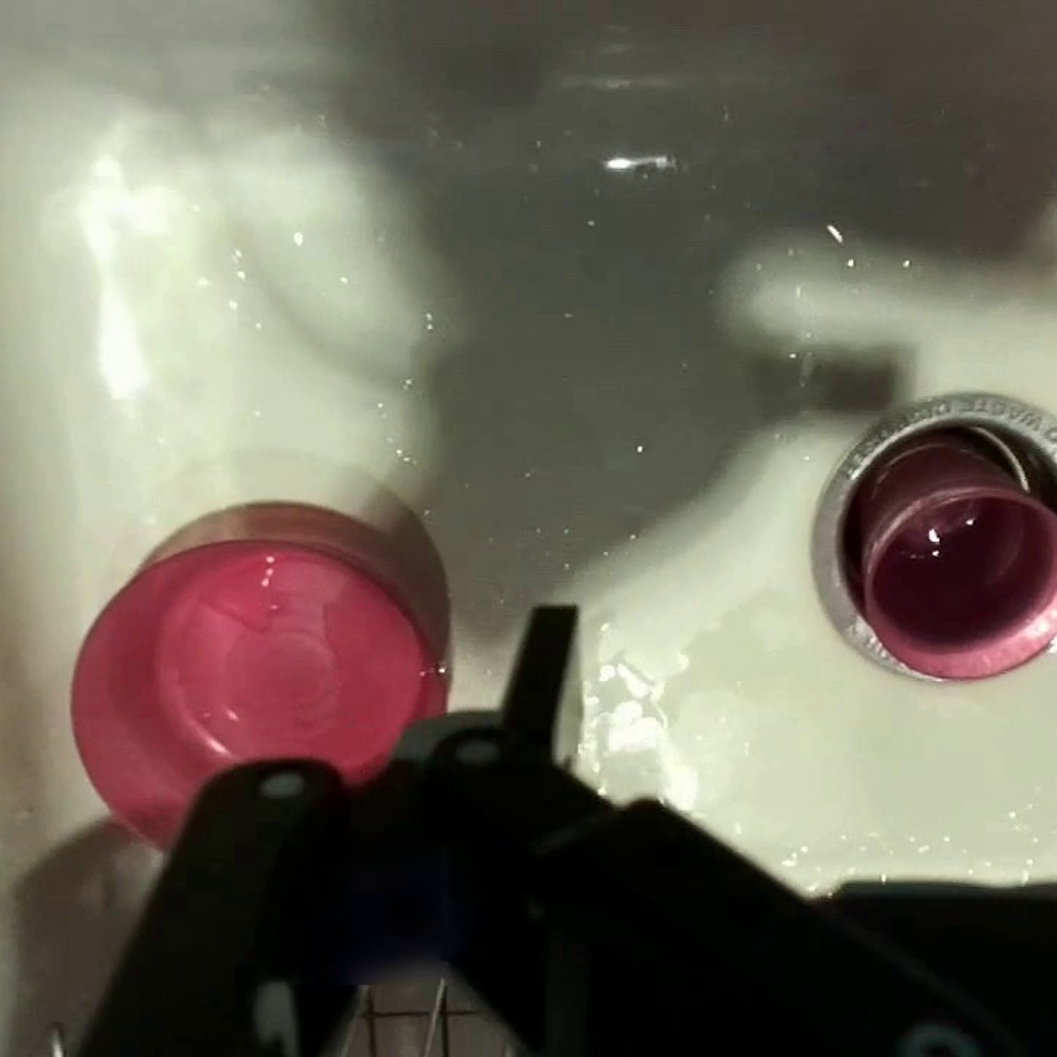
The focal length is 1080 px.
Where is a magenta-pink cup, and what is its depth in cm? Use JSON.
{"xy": [966, 560], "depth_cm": 39.9}
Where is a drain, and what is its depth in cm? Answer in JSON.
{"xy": [991, 423], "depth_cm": 39.5}
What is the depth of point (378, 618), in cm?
38.6
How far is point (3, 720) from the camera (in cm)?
35.3
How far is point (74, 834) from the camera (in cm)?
38.0
